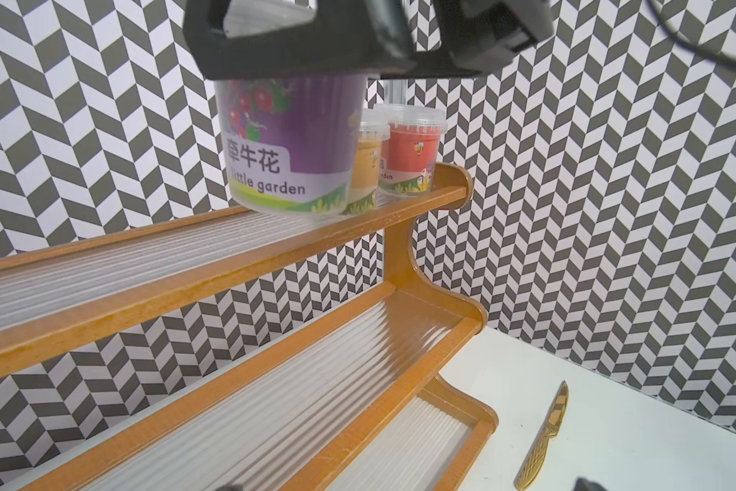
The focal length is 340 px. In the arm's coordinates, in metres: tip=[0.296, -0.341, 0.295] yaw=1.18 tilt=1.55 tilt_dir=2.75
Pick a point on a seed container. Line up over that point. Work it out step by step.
Seed container: at (289, 143)
Where the gripper would land: below the image
Offset right in the image ≈ -0.038 m
Offset up in the image ≈ 0.079 m
Image right, in the arm's axes = (cos(yaw), sin(yaw)) = (cos(1.18), sin(1.18)) = (0.381, 0.925)
Image up, in the arm's axes = (-sin(yaw), cos(yaw)) = (-0.925, 0.381)
Move = offset right * image right + offset up * image up = -0.038 * (0.381, 0.925) + 0.079 * (-0.925, 0.381) = (-0.088, -0.005) m
Goal = tip + move = (0.296, -0.341) + (-0.088, -0.005) = (0.208, -0.346) m
Distance to move = sqrt((-0.088)^2 + (-0.005)^2) = 0.088 m
Lined up before the move (within 0.02 m)? 0.088 >= 0.02, so no
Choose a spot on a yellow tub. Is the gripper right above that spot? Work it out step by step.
Yellow tub: at (366, 164)
Where the gripper would land: below the image
Offset right in the image ≈ -0.016 m
Offset up in the image ≈ 0.199 m
Image right, in the arm's axes = (cos(yaw), sin(yaw)) = (cos(1.18), sin(1.18)) = (0.381, 0.925)
Image up, in the arm's axes = (-sin(yaw), cos(yaw)) = (-0.925, 0.381)
Move = offset right * image right + offset up * image up = -0.016 * (0.381, 0.925) + 0.199 * (-0.925, 0.381) = (-0.190, 0.061) m
Goal = tip + move = (0.296, -0.341) + (-0.190, 0.061) = (0.106, -0.280) m
Distance to move = sqrt((-0.190)^2 + 0.061^2) = 0.200 m
Lined up (within 0.02 m)? 0.200 >= 0.02, so no
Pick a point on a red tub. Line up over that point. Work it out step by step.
Red tub: at (409, 147)
Where the gripper would land: below the image
Offset right in the image ≈ 0.018 m
Offset up in the image ≈ 0.247 m
Image right, in the arm's axes = (cos(yaw), sin(yaw)) = (cos(1.18), sin(1.18)) = (0.381, 0.925)
Image up, in the arm's axes = (-sin(yaw), cos(yaw)) = (-0.925, 0.381)
Move = offset right * image right + offset up * image up = 0.018 * (0.381, 0.925) + 0.247 * (-0.925, 0.381) = (-0.222, 0.111) m
Goal = tip + move = (0.296, -0.341) + (-0.222, 0.111) = (0.074, -0.230) m
Distance to move = sqrt((-0.222)^2 + 0.111^2) = 0.248 m
Lined up before the move (within 0.02 m)? 0.248 >= 0.02, so no
